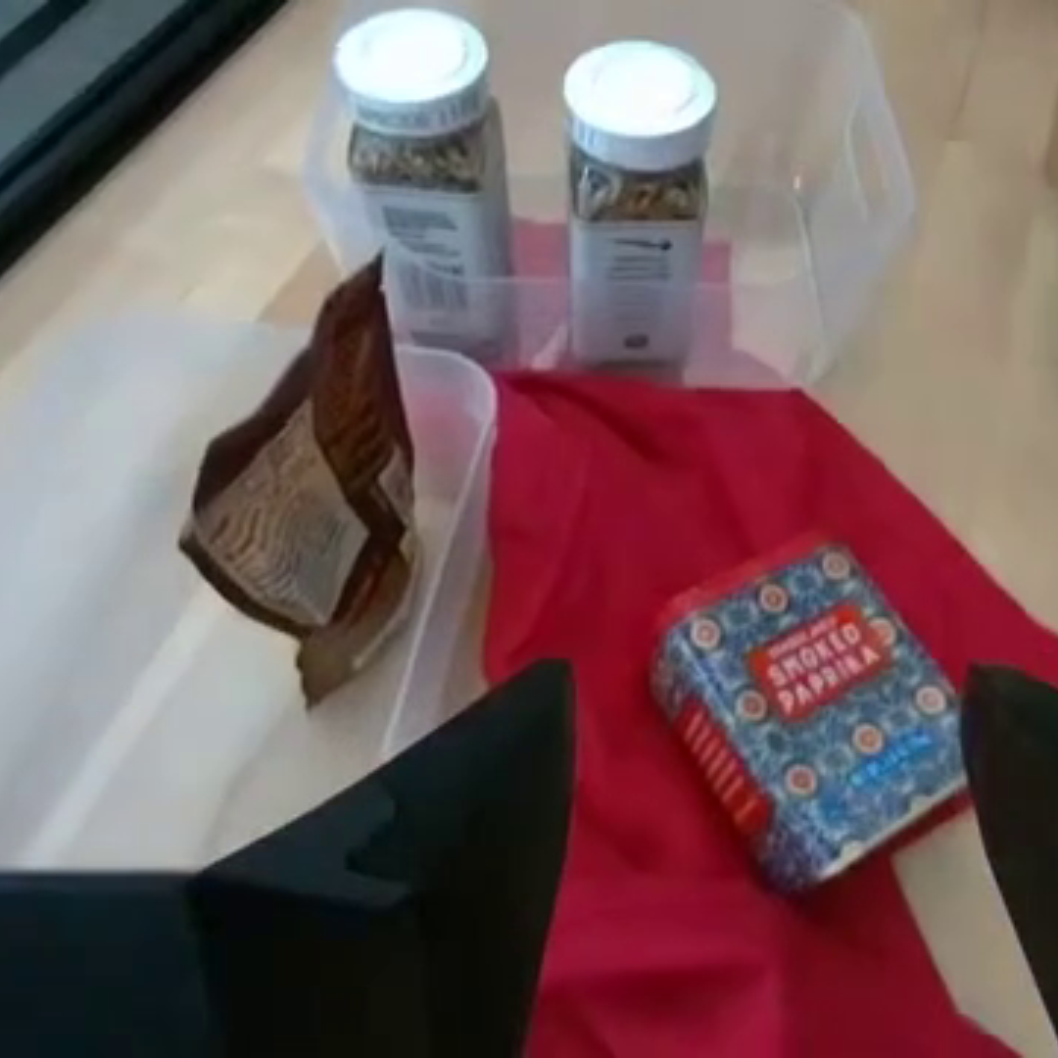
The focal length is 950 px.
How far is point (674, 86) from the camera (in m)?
0.28
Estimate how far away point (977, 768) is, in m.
0.10
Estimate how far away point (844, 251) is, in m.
0.33
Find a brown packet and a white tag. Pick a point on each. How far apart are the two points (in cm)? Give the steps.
Brown packet: at (301, 542), depth ≈ 23.7 cm
White tag: at (633, 260), depth ≈ 30.3 cm
Offset across the image ≈ 12.1 cm
Depth offset = 30.3 − 23.7 = 6.6 cm
Distance = √(offset across the image² + depth offset²) = √(12.1² + 6.6²) = 13.8 cm
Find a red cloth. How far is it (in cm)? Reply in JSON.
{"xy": [659, 480], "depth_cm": 32.4}
